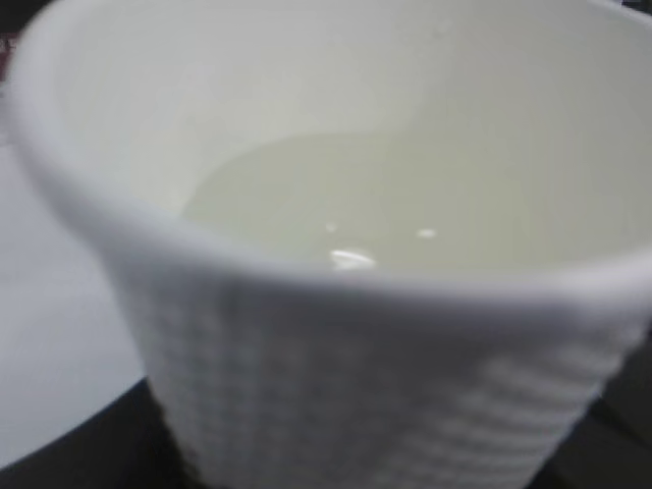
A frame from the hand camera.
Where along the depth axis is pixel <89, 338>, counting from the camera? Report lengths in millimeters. 416 millimeters.
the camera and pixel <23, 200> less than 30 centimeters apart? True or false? False.
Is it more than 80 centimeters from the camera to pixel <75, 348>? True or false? False.
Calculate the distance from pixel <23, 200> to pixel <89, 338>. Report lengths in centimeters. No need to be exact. 27 centimeters.
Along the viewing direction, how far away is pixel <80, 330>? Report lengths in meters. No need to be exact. 0.42 meters.
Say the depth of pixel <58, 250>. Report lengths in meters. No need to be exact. 0.52 meters.
